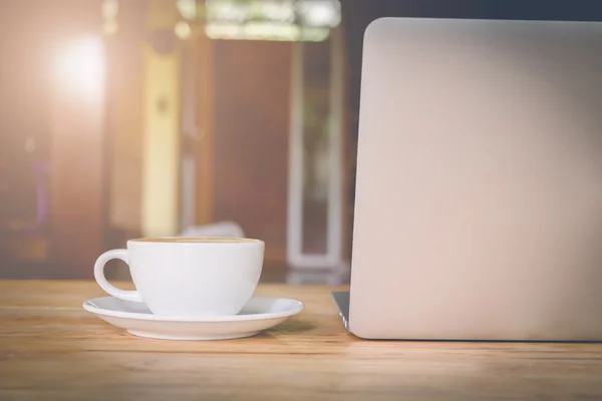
Prompt: How long is the white coffee cup at (189, 274) physically?
Response: 11.4 cm

Prompt: longest dimension the white saucer at (194, 325)
Response: 14.7 cm

Prompt: To grasp the cup handle at (103, 279), what opening width is needed?
Response: 2.6 cm

Prompt: How long is the cup handle at (103, 279) in reality?
Response: 3.8 cm

